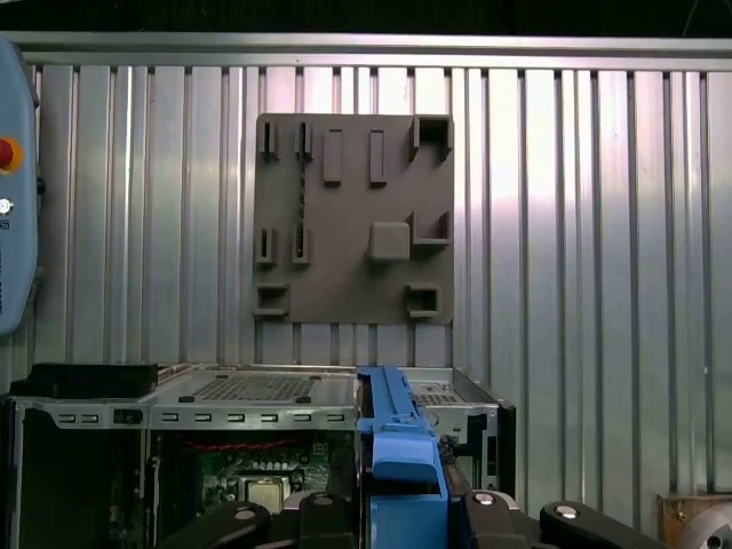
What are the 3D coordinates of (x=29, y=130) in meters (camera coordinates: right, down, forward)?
(-0.328, -0.144, 0.435)

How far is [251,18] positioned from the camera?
1305mm

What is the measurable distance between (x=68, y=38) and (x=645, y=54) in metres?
0.618

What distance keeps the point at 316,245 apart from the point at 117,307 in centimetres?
21.7

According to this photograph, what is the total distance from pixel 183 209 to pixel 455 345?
0.318 meters

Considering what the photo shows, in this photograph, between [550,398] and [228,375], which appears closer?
[228,375]

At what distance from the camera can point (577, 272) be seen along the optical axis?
477 millimetres

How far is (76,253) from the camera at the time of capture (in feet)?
1.535

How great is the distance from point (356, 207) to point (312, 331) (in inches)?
5.30

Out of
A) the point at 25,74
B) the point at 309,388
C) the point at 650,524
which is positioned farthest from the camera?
the point at 650,524

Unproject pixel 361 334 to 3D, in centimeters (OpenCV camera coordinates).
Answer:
(-0.4, 5.7, 46.9)

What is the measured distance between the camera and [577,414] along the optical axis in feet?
1.551

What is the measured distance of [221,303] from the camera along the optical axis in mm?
468

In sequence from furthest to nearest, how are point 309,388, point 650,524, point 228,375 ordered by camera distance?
point 650,524 → point 228,375 → point 309,388

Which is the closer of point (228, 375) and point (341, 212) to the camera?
point (228, 375)

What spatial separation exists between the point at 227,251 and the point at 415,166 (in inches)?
8.44

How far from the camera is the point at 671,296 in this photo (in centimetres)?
47.8

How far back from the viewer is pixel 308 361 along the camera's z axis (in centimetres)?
46.8

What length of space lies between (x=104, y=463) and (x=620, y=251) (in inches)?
22.26

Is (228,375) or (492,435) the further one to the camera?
(228,375)

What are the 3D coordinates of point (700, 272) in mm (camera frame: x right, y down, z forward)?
(358, -7, 479)

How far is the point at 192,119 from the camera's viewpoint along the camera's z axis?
475 millimetres

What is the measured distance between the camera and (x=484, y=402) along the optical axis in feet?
1.111
